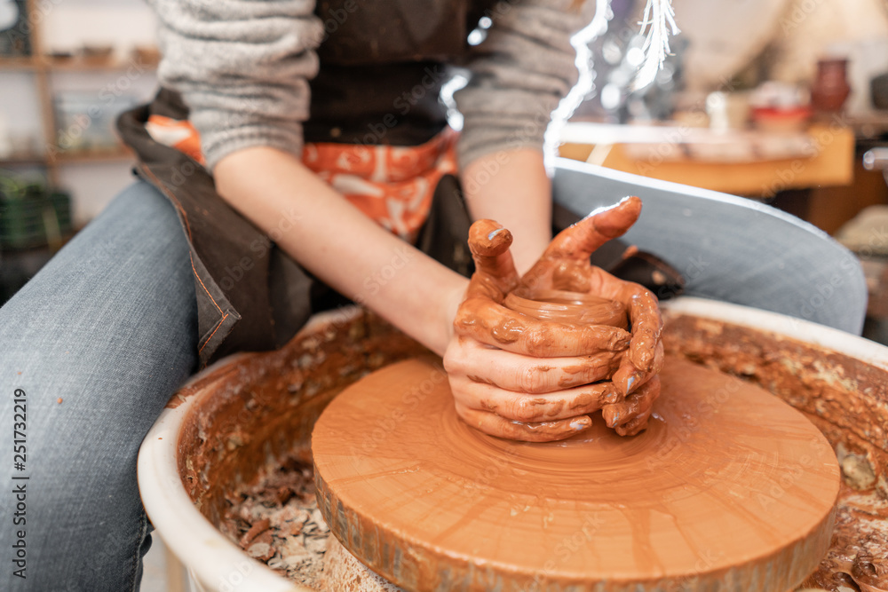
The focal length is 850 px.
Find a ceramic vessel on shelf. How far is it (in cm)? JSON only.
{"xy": [830, 85], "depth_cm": 234.4}
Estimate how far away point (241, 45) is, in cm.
80.1
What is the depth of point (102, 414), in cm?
65.8
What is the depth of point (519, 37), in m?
0.995
